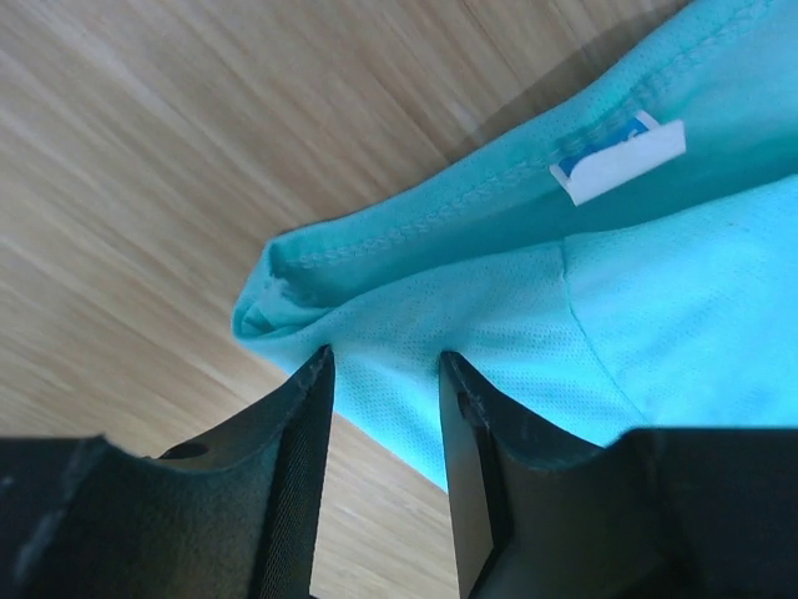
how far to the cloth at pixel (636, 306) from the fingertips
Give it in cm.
7.6 cm

